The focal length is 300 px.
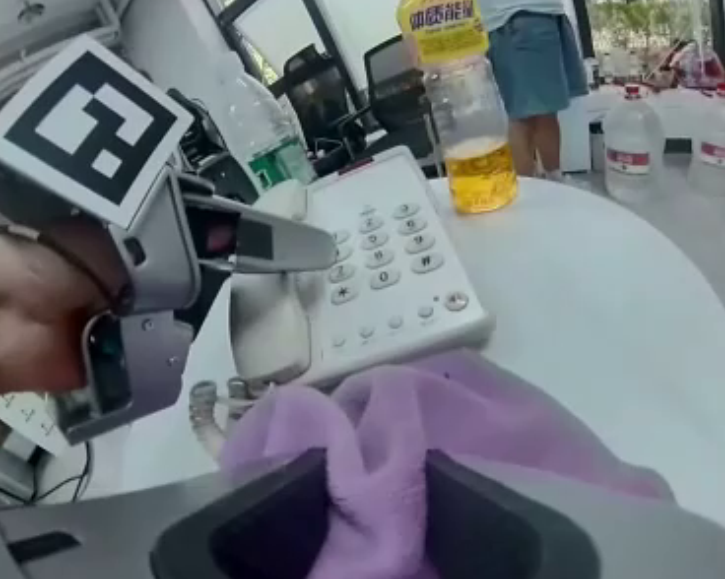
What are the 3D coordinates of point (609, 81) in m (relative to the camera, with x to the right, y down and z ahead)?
(1.448, -1.266, 1.235)

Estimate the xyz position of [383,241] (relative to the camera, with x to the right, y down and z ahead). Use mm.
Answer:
(15, -35, 210)

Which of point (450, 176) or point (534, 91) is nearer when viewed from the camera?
point (450, 176)

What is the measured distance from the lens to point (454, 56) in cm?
18.6

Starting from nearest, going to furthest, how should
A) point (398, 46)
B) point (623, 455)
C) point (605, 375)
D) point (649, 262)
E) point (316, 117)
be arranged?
point (623, 455)
point (605, 375)
point (649, 262)
point (398, 46)
point (316, 117)

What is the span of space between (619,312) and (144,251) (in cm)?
23.7

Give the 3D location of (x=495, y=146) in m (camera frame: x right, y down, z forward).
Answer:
(0.115, -0.127, 0.234)

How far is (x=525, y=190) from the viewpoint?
26.8 centimetres

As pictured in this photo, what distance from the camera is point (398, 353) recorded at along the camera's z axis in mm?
154

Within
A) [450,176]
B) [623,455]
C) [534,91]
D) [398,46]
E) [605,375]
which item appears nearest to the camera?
[623,455]

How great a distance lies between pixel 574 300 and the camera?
0.157 meters

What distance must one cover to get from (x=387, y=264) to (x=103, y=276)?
15.5 centimetres

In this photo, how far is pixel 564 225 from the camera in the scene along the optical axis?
0.681 feet

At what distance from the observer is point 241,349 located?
0.182 metres

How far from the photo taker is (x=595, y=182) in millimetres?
1263

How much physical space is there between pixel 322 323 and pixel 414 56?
0.223 metres

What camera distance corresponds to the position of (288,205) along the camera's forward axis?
0.260 metres

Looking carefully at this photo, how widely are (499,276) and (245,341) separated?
0.589ft

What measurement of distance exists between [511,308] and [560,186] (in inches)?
6.68

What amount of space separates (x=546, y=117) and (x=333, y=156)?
4.067 ft

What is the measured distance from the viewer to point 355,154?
1.689 meters

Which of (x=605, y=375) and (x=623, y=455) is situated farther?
(x=605, y=375)

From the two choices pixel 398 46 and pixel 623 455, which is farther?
pixel 398 46
